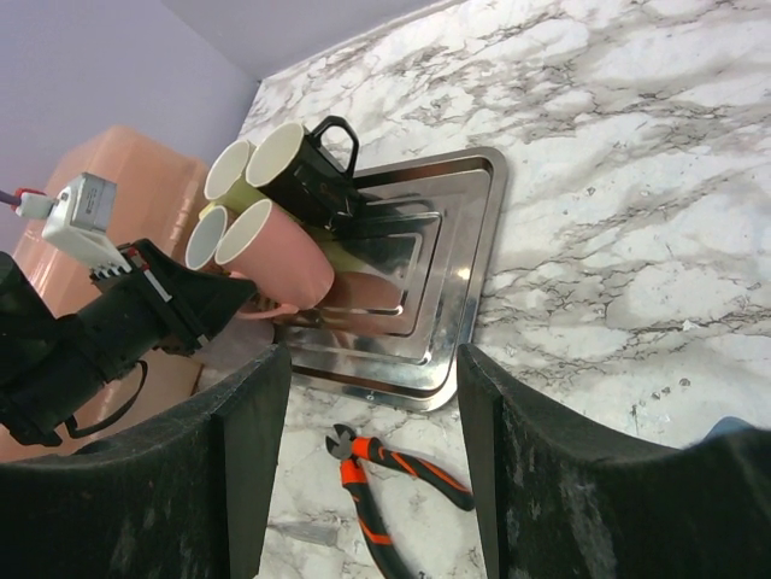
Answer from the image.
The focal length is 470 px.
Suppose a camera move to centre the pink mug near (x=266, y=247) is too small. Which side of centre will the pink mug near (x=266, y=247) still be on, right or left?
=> Left
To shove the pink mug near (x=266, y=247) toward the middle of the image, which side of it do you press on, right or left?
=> Left
